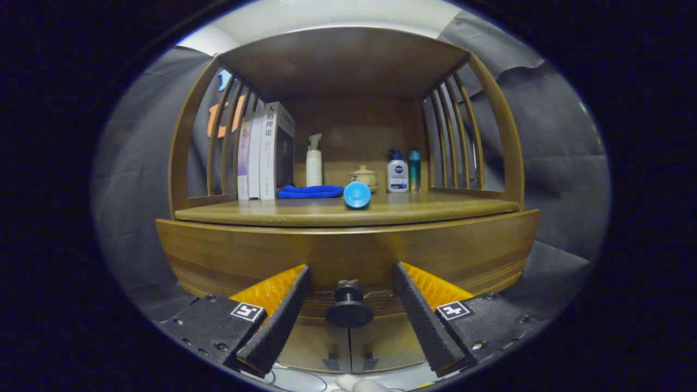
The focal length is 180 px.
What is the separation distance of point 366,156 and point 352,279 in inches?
16.65

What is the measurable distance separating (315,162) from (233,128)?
252 millimetres

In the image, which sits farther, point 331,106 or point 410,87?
point 331,106

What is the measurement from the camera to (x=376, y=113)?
485 millimetres

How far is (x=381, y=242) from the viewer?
0.15 meters

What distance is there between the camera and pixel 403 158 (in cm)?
50.4

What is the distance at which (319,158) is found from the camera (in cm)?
46.1

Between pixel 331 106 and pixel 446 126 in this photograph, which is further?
pixel 331 106

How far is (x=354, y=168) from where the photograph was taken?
507 mm

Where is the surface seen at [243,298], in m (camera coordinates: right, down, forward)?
(-0.071, 0.074, 0.077)

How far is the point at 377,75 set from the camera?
348 millimetres

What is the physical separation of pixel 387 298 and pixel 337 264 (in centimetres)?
7.0

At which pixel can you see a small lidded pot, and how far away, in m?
(364, 176), 0.433 m

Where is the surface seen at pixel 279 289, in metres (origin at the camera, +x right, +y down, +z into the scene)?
(-0.052, 0.074, 0.099)

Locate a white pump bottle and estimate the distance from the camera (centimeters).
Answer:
(397, 173), 47.4 centimeters

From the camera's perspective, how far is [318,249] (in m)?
0.14

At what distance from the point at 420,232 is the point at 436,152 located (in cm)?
40.2

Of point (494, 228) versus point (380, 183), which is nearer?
point (494, 228)

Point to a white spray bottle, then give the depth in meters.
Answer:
[314,163], 0.455 meters

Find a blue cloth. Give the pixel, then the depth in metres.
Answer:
(310, 191), 0.377 metres

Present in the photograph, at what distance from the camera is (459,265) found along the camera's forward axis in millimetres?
154
